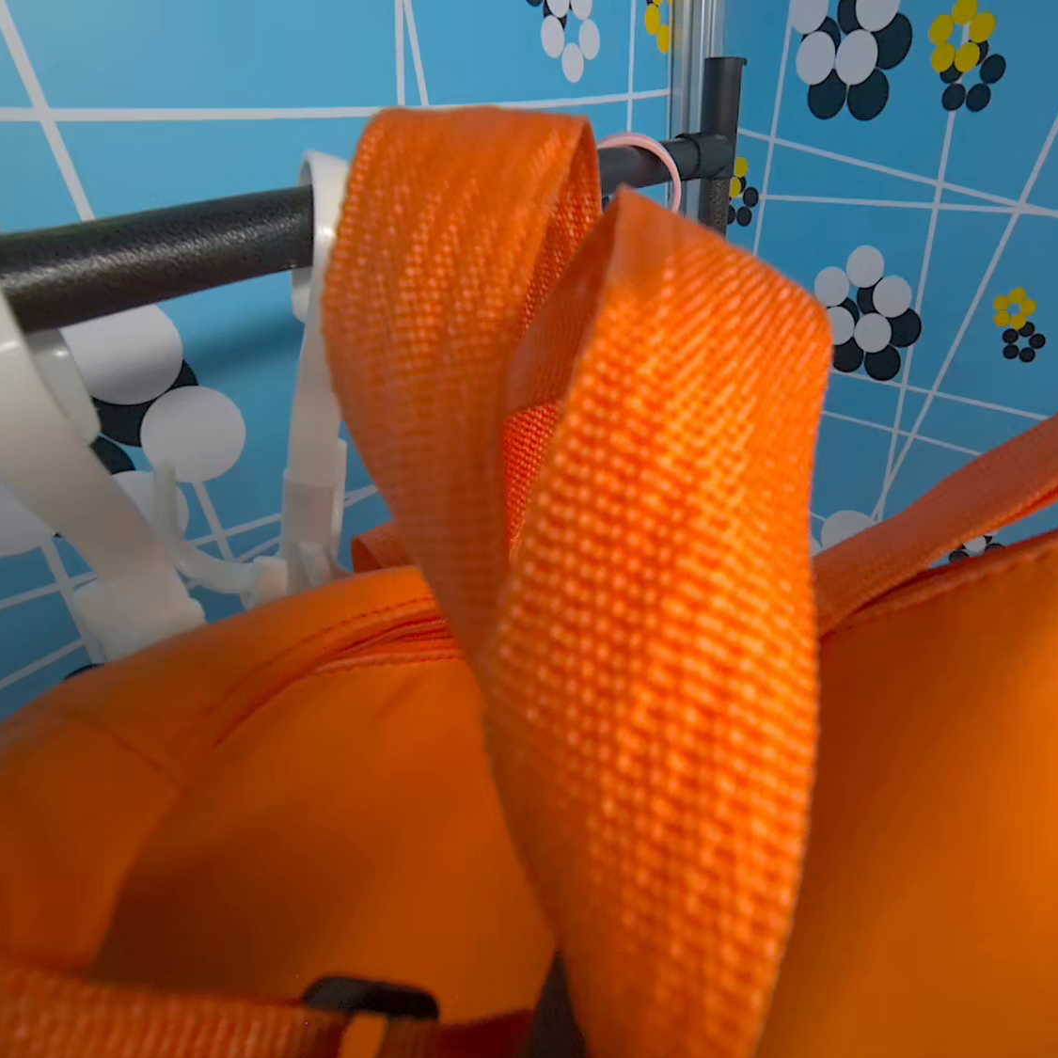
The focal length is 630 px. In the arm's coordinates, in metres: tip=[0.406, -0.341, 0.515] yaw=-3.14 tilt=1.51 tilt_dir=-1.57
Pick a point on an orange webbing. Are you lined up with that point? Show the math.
Orange webbing: at (702, 467)
Spot straight below the gripper: (615, 888)
Error right in the picture ≈ 0.008 m
Error up in the picture ≈ -0.006 m (measured parallel to the ground, though from here the point appears above the landing spot)
Picture right, in the arm's axes = (cos(yaw), sin(yaw)) = (cos(-3.14), sin(-3.14)) = (-1.000, -0.002)
Picture up, in the arm's axes = (-sin(yaw), cos(yaw)) = (0.002, -1.000)
Move = error right × picture right + error up × picture up = 0.008 × (-1.000, -0.002) + (-0.006) × (0.002, -1.000) = (-0.008, 0.006) m
Target = tip + move = (0.406, -0.341) + (-0.008, 0.006) = (0.398, -0.335) m
Length of the move = √((-0.008)² + 0.006²) = 0.010 m
Lined up (within 0.02 m)? 0.010 < 0.02, so yes
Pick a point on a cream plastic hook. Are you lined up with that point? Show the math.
Cream plastic hook: at (6, 397)
Spot straight below the gripper: (615, 888)
Error right in the picture ≈ -0.103 m
Error up in the picture ≈ 0.046 m
Picture right, in the arm's axes = (cos(yaw), sin(yaw)) = (cos(-3.14), sin(-3.14)) = (-1.000, -0.002)
Picture up, in the arm's axes = (-sin(yaw), cos(yaw)) = (0.002, -1.000)
Move = error right × picture right + error up × picture up = -0.103 × (-1.000, -0.002) + 0.046 × (0.002, -1.000) = (0.103, -0.046) m
Target = tip + move = (0.406, -0.341) + (0.103, -0.046) = (0.509, -0.387) m
Length of the move = √(0.103² + (-0.046)²) = 0.113 m
Lined up (within 0.02 m)? 0.113 ≥ 0.02, so no
